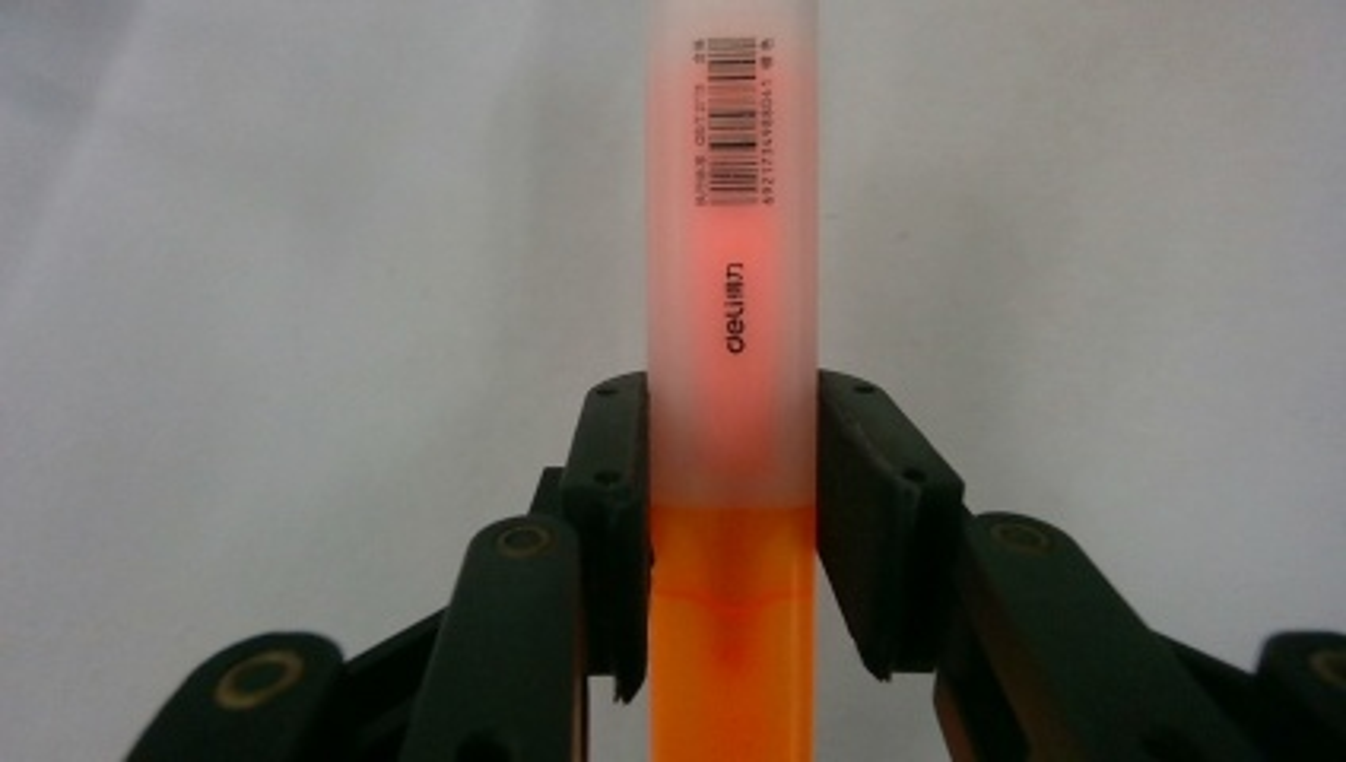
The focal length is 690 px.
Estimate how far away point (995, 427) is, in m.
0.148
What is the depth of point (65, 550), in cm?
12.7
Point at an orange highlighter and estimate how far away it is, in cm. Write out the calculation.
Pixel: (731, 106)
Opposite edges: (649, 381), (814, 381)
Apparent size = 814 - 649 = 165 px
Physical size: about 2.1 cm
Distance = focal length * physical size / apparent size = 690 * 2.1 / 165 = 8.8 cm
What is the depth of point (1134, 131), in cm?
15.2
